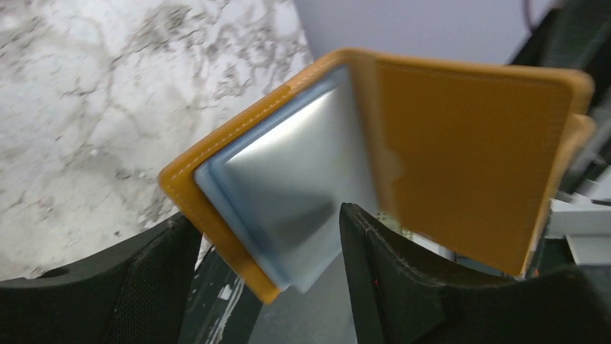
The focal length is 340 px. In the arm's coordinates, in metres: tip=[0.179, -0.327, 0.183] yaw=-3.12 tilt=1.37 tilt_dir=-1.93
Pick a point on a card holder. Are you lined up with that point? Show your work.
Card holder: pixel (437, 141)
Going straight down, the gripper lands at: (271, 210)
Gap right in the picture ≈ 0.005 m
Gap up in the picture ≈ 0.022 m
Picture right, in the arm's axes = (cos(yaw), sin(yaw)) = (cos(-3.12), sin(-3.12)) = (-1.000, -0.022)
Picture up, in the arm's axes = (-sin(yaw), cos(yaw)) = (0.022, -1.000)
Move = gap right × picture right + gap up × picture up = 0.005 × (-1.000, -0.022) + 0.022 × (0.022, -1.000) = (-0.005, -0.022) m
New position = tip + move = (0.179, -0.327) + (-0.005, -0.022) = (0.174, -0.349) m
Distance to move = √((-0.005)² + (-0.022)²) = 0.023 m
Lined up (within 0.02 m)? 0.023 ≥ 0.02, so no
